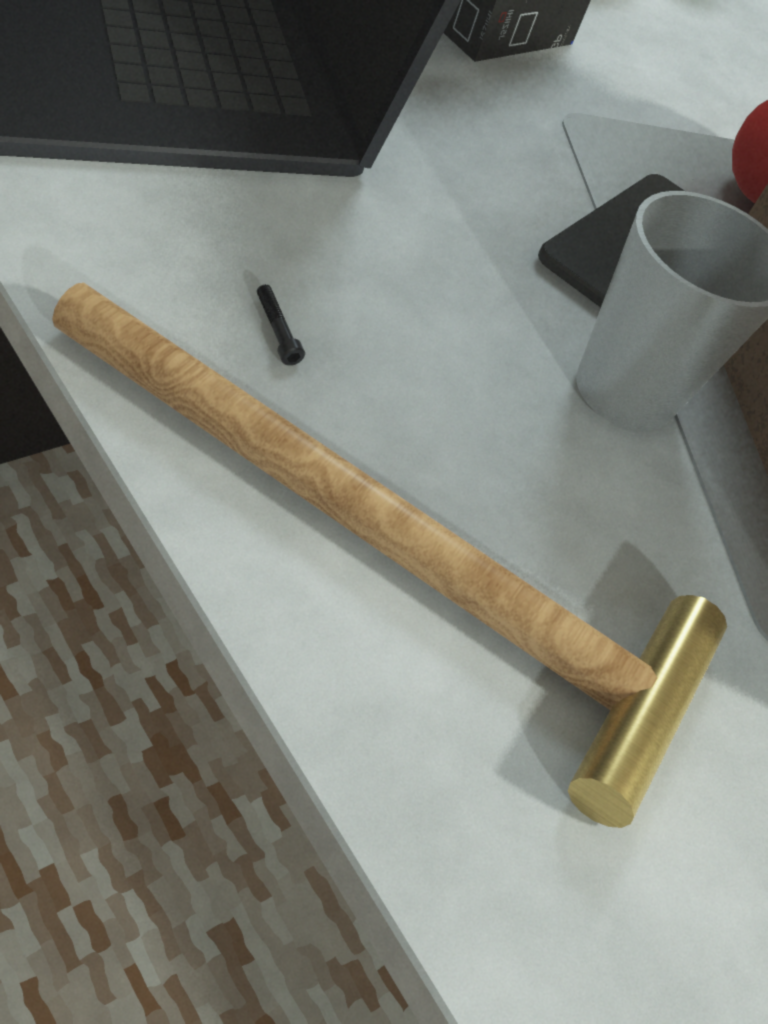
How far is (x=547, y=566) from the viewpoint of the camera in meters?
0.493

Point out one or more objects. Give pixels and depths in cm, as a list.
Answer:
- bolt (280, 327): 52.8 cm

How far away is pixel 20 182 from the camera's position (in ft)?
1.827

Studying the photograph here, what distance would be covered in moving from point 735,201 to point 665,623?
1.268ft

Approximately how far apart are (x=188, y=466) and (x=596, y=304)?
0.892 feet

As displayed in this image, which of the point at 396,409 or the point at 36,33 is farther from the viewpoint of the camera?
the point at 36,33

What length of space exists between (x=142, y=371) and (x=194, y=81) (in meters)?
0.243

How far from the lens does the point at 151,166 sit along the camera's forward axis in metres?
0.593

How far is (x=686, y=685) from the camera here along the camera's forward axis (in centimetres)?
44.1

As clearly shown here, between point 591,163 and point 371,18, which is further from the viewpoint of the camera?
point 591,163

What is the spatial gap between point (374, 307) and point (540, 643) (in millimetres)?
218

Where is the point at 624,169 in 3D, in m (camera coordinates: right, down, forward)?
(0.160, -0.228, 0.716)

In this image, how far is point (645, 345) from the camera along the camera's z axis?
0.513m

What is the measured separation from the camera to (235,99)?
62.9cm

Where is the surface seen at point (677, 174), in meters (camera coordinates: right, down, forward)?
(0.199, -0.229, 0.730)

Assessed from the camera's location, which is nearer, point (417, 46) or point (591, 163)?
point (417, 46)

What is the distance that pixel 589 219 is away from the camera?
0.654 metres

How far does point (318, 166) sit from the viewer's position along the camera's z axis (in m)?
0.620
